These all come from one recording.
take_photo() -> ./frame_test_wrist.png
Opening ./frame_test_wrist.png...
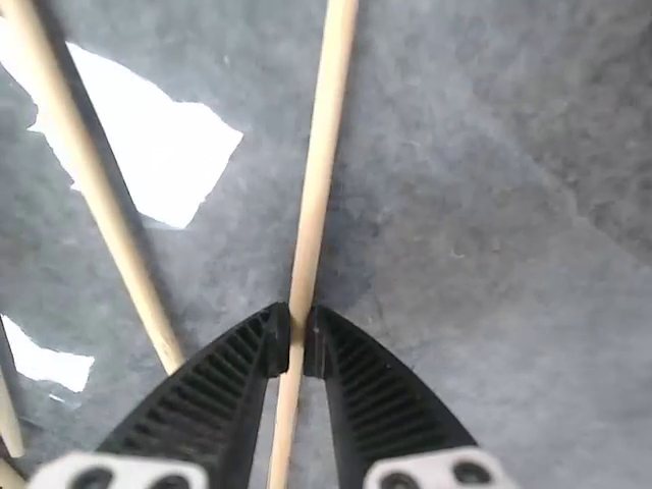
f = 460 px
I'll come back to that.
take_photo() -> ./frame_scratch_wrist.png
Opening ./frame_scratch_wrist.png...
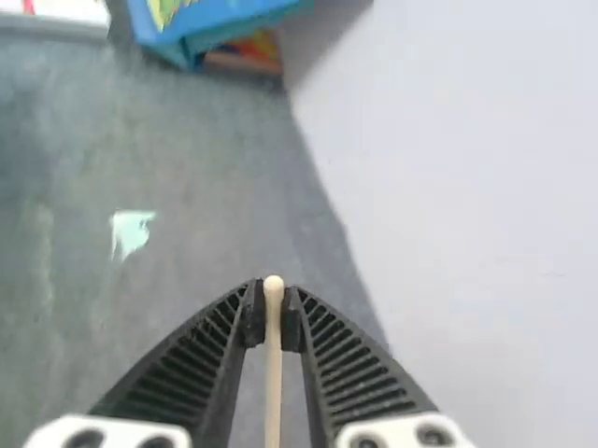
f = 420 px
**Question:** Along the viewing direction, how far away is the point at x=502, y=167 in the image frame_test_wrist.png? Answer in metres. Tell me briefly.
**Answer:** 0.107 meters, roughly.

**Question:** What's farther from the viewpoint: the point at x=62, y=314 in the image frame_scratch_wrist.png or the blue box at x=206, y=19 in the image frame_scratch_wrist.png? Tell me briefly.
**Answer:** The blue box at x=206, y=19 in the image frame_scratch_wrist.png is more distant.

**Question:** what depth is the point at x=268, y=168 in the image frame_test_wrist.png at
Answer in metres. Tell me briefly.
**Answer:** Around 0.107 meters.

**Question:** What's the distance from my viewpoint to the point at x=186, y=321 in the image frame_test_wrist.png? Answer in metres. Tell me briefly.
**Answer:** It's 0.126 meters away.

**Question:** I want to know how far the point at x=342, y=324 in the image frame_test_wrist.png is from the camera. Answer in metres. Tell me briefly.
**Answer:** Somewhere near 0.112 meters.

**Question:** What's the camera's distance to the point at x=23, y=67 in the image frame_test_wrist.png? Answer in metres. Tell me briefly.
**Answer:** 0.096 meters, roughly.

